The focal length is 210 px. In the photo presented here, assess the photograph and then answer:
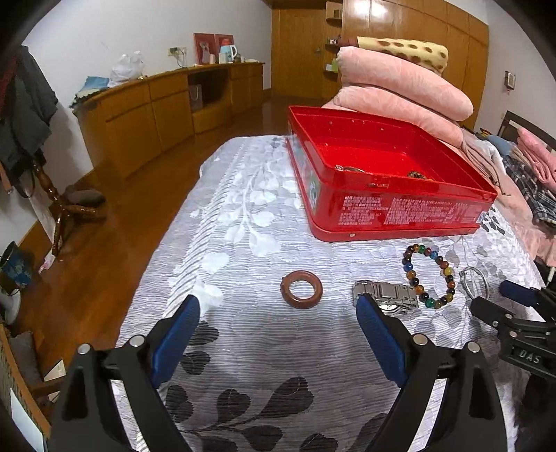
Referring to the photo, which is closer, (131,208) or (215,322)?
(215,322)

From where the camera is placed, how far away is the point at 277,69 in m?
2.920

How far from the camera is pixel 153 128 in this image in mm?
1142

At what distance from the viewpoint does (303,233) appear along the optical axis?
18.7 centimetres

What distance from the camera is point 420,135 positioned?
29.3cm

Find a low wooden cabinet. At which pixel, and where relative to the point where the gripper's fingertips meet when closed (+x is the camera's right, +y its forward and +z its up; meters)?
[156,111], offset (-0.827, 0.970, 0.887)

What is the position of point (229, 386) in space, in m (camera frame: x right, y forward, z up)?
(-0.028, 0.100, -0.087)

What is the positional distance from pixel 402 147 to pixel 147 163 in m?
1.493

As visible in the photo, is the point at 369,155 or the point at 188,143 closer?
the point at 369,155

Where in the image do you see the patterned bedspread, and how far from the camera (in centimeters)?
[243,216], 19.9 centimeters

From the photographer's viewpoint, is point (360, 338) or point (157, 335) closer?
point (157, 335)

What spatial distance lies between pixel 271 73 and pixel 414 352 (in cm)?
417.4

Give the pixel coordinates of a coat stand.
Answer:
(28, 115)

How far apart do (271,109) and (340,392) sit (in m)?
2.755

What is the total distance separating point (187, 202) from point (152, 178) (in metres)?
1.251

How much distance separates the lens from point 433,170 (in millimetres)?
282

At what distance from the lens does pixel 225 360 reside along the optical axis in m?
0.111

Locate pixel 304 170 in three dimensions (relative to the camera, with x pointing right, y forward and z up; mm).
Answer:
(26, 201, 65)

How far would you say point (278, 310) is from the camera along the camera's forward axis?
0.446 ft

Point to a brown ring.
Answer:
[301,304]

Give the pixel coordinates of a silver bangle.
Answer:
[481, 278]

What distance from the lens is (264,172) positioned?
25.8 cm

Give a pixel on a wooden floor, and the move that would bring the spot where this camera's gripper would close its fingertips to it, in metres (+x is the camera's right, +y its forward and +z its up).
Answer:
(115,250), offset (-0.778, 0.671, -0.033)
